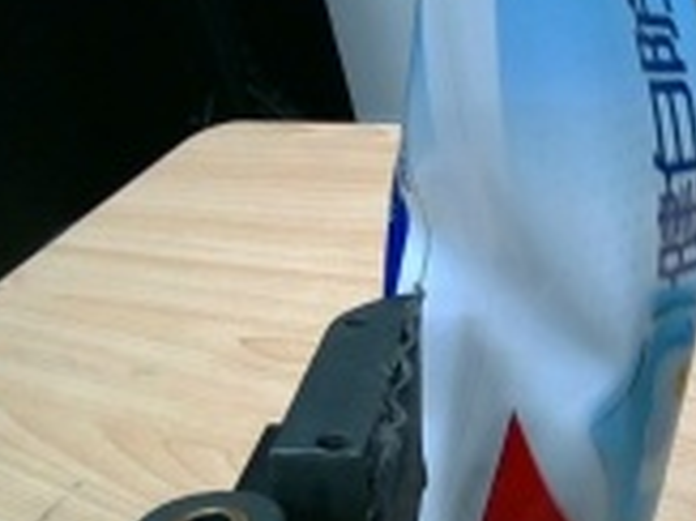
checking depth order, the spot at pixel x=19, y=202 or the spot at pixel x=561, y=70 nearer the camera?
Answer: spot at pixel x=561, y=70
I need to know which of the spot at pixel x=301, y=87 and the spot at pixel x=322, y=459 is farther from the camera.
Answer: spot at pixel x=301, y=87
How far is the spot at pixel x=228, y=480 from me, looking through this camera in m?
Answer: 0.308
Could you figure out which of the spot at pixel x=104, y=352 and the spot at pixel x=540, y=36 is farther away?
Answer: spot at pixel x=104, y=352
